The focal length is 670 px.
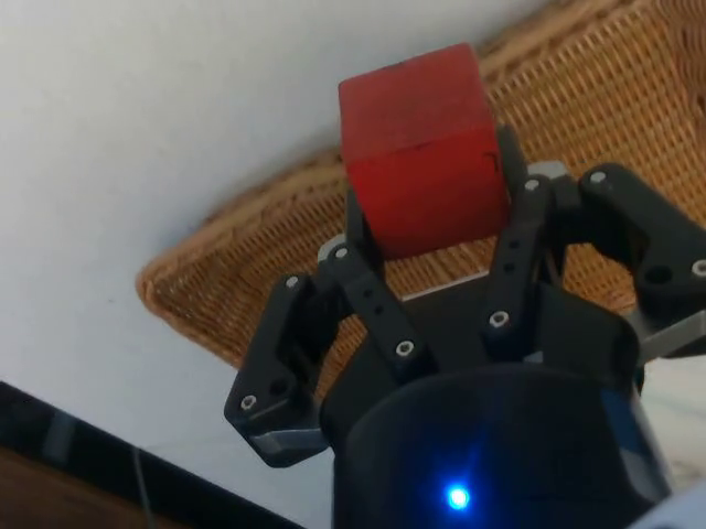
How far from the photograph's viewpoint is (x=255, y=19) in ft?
1.215

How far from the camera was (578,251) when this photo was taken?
19.40 inches

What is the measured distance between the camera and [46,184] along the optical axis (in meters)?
0.459

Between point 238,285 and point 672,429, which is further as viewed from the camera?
point 672,429

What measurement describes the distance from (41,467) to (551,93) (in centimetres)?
78.6

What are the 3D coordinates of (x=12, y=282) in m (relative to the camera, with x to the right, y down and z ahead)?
(-0.270, 0.005, 0.535)

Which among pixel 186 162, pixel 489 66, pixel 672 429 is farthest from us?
pixel 672 429

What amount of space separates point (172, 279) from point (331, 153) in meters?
0.141

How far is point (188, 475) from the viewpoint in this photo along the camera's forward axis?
2.696 ft

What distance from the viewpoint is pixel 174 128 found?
42.5cm

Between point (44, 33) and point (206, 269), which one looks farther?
point (206, 269)

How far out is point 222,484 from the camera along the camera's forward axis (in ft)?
2.706

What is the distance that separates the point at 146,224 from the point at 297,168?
0.128 m

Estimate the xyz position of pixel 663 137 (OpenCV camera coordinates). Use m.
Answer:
(0.192, -0.087, 0.422)

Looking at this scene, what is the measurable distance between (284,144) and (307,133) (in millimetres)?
18

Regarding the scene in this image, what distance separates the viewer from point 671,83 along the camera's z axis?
0.395m

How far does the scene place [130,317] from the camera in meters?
0.572

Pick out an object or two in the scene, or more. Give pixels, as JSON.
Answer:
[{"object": "cube", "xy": [423, 164]}]
